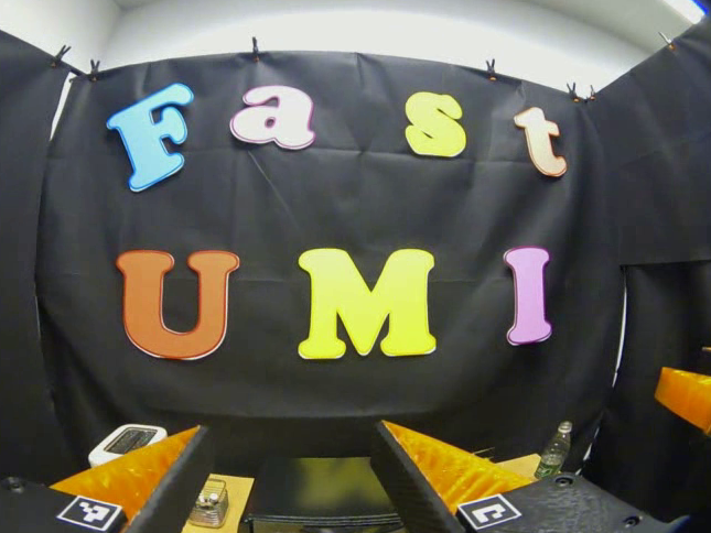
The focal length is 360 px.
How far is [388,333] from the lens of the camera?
0.839m

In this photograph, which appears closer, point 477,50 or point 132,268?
point 132,268

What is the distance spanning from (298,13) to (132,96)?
0.685m

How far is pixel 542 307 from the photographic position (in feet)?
2.959

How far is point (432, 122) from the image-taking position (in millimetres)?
939

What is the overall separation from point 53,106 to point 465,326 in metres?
1.347

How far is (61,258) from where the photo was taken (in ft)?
2.123

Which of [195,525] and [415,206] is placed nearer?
[195,525]

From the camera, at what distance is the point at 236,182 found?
2.724ft

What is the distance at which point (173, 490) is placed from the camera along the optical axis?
3.13 inches

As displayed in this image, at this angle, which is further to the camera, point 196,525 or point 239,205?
point 239,205

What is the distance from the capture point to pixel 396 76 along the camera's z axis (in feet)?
3.137

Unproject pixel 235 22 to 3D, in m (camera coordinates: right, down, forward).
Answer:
(-0.372, -0.997, 0.907)

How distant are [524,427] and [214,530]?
87.6 cm

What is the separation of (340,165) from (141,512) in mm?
906

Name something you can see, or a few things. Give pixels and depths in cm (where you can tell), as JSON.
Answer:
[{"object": "dark glass door", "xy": [329, 530]}, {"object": "green cap", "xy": [555, 450], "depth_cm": 56.2}, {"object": "small clear glass jar", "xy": [209, 504]}, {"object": "white toaster", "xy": [128, 441], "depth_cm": 52.0}]

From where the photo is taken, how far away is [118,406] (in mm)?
663

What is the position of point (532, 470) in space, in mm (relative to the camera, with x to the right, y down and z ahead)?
(492, 582, 678)
